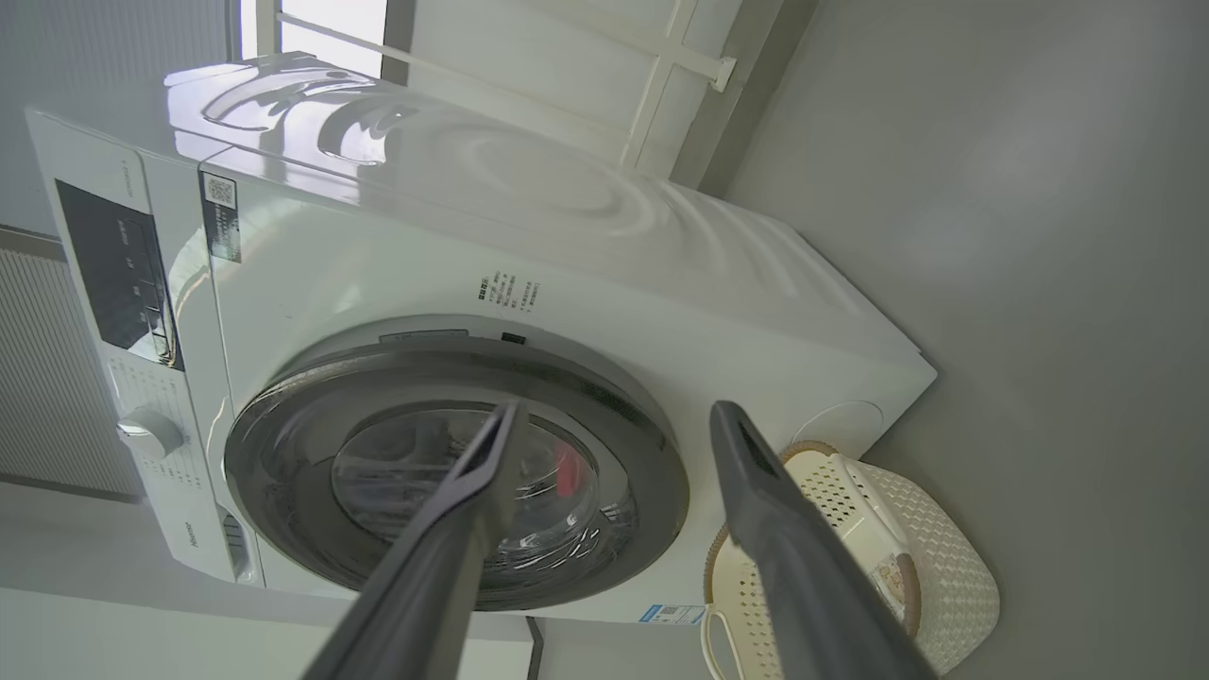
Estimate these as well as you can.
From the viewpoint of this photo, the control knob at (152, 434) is 43 centimeters away.
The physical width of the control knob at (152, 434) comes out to 6 centimeters.
